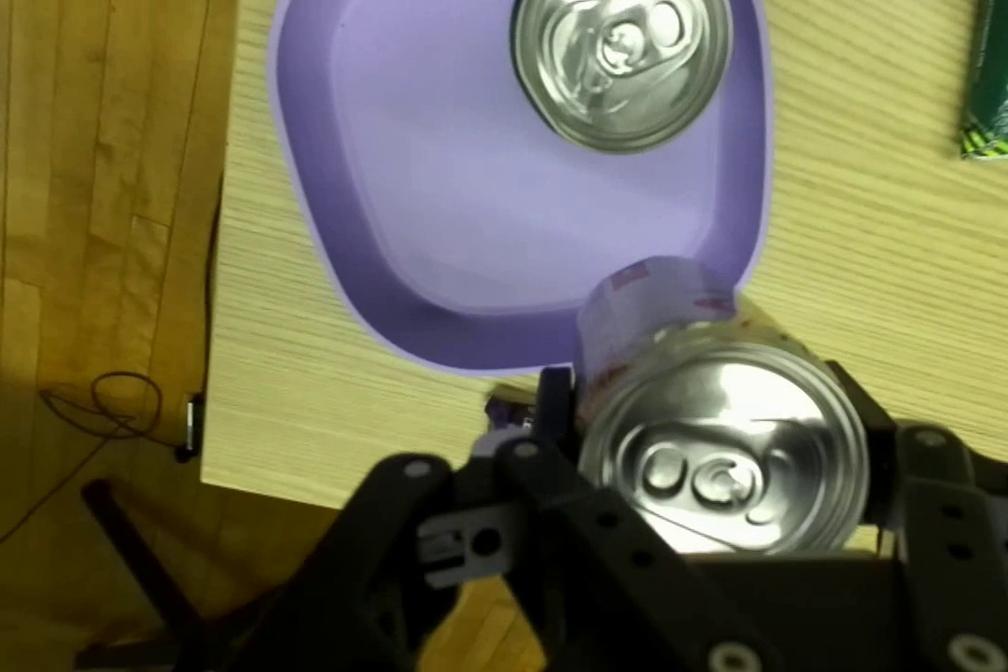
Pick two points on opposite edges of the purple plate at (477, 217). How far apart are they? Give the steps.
Real size ≈ 18.9 cm
Edges: (294, 187), (769, 187)
Apparent size = 769 − 294 = 475 px
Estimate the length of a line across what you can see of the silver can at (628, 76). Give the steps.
Real size ≈ 5.3 cm
Edges: (519, 76), (721, 76)
Apparent size = 721 − 519 = 202 px
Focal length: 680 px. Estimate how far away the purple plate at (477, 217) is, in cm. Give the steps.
Distance = focal length × real size / apparent size = 680 × 18.9 / 475 = 27.1 cm
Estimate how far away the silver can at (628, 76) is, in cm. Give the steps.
Distance = focal length × real size / apparent size = 680 × 5.3 / 202 = 17.8 cm
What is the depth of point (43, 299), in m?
1.12
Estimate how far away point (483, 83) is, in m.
0.27
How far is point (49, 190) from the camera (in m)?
1.03
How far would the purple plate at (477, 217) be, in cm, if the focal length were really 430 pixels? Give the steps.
Distance = focal length × real size / apparent size = 430 × 18.9 / 475 = 17.1 cm
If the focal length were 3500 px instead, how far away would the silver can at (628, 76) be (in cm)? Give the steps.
Distance = focal length × real size / apparent size = 3500 × 5.3 / 202 = 91.8 cm
